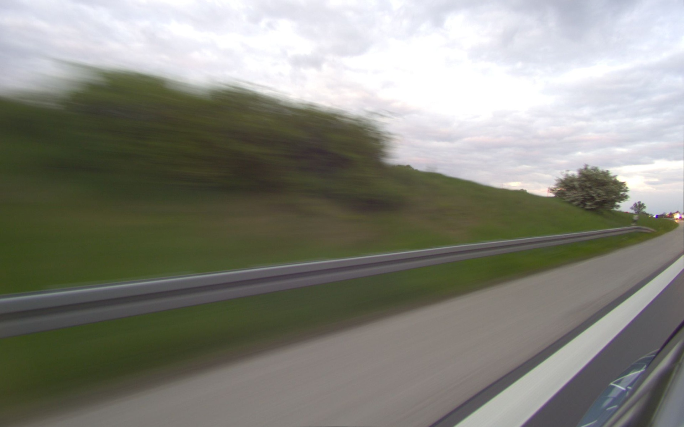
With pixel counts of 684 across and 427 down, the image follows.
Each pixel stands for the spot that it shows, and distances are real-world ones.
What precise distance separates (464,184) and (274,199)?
15.7m

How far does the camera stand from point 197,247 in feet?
23.6

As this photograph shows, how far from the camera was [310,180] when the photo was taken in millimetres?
12335

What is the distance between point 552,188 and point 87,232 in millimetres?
41155

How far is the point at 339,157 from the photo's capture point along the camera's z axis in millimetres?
13714

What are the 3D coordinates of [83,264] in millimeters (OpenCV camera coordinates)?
(-4091, 854, 5689)

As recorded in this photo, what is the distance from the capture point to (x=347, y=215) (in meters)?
11.8

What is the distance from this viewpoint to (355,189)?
12613mm

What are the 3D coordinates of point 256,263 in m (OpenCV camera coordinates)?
(-1.50, 0.97, 6.59)

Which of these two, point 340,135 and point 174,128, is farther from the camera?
point 340,135

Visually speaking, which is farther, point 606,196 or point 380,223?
point 606,196

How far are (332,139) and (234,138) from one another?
378 centimetres

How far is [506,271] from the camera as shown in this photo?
7.91 meters

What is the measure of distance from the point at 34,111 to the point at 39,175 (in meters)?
2.16

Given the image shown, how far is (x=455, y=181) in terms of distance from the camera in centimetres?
2329

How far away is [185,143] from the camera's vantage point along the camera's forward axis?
30.9 feet

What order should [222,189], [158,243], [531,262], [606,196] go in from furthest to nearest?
[606,196], [222,189], [531,262], [158,243]

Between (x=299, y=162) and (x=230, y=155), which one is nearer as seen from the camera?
(x=230, y=155)

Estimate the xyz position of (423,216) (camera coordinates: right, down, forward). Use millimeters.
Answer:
(3506, 280, 14450)

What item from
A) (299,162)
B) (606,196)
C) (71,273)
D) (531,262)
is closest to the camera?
(71,273)

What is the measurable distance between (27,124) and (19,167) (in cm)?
216

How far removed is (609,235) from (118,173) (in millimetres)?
18142

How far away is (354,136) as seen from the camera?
47.6 ft
